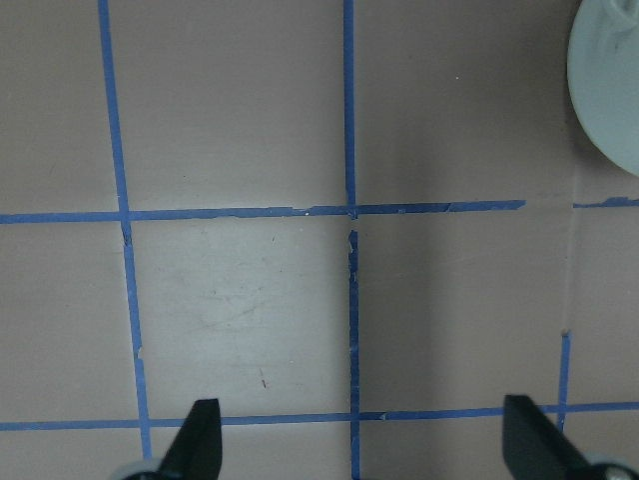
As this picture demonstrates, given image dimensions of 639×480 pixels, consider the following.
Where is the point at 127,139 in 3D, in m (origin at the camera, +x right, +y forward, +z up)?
(-0.202, 0.481, 0.106)

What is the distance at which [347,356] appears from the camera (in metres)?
0.529

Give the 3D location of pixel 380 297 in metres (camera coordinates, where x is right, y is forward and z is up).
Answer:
(0.065, 0.517, -0.062)

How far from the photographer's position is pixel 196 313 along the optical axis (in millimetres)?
515

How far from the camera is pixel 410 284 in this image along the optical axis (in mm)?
514

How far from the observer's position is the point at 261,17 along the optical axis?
461mm

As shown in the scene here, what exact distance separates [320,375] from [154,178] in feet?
0.935

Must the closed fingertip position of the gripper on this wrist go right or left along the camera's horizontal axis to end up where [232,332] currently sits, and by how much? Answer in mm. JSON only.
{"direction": "left", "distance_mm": 114}

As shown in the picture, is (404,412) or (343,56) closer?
(343,56)

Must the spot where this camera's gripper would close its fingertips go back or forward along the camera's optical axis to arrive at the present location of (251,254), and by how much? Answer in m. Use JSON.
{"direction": "forward", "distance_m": 0.344}

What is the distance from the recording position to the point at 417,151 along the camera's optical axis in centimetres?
48.7

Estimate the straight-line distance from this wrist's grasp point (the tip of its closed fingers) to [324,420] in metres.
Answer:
0.411

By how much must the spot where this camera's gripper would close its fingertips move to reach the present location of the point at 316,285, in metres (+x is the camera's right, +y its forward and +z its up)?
(-0.019, 0.352, 0.009)

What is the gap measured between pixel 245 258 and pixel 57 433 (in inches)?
12.13

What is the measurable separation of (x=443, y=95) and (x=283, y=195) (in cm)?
19.6

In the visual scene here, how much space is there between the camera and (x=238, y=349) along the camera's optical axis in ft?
1.720

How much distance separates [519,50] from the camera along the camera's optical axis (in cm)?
47.0

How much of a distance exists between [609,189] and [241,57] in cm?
41.3

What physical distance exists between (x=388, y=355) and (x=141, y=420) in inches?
11.71

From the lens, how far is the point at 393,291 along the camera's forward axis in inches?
20.30

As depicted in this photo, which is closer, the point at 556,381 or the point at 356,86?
the point at 356,86

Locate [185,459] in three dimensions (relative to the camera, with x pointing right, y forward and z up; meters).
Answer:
(-0.034, 0.113, -0.053)

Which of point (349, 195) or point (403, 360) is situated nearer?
point (349, 195)

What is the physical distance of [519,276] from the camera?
0.514 metres

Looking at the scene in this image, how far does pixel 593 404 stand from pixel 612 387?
29 millimetres
